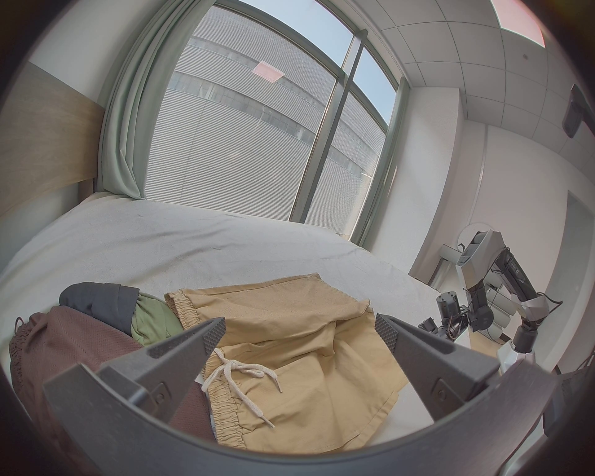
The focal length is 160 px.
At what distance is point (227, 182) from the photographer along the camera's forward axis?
1096 millimetres

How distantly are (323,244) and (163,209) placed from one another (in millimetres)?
952

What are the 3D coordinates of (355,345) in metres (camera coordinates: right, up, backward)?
(0.129, -0.237, -0.304)

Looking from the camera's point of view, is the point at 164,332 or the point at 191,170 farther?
the point at 191,170

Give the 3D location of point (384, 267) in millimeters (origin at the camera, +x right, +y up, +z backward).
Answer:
(595, -193, -1007)

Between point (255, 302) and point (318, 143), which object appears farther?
point (318, 143)

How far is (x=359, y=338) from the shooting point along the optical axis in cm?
32.6

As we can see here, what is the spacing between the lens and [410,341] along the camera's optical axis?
56 millimetres

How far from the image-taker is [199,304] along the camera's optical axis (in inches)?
8.93

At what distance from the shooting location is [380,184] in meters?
1.875

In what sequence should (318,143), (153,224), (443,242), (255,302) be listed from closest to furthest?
(255,302), (153,224), (318,143), (443,242)

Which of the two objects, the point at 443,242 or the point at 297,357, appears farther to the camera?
the point at 443,242

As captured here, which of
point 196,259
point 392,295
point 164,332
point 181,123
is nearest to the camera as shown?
point 164,332

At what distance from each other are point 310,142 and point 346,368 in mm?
1606

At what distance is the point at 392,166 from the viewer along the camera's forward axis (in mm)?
1824

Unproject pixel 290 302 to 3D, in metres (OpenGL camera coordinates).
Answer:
(-0.019, -0.157, -0.383)

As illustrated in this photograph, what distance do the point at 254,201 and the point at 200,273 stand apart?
1005mm

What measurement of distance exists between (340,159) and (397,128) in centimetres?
107.1

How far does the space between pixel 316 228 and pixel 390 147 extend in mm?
1492

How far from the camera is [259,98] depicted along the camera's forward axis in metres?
0.952

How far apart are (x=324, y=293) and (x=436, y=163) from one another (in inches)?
84.54

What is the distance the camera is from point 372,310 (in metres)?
0.447

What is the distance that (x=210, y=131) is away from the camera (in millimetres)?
884
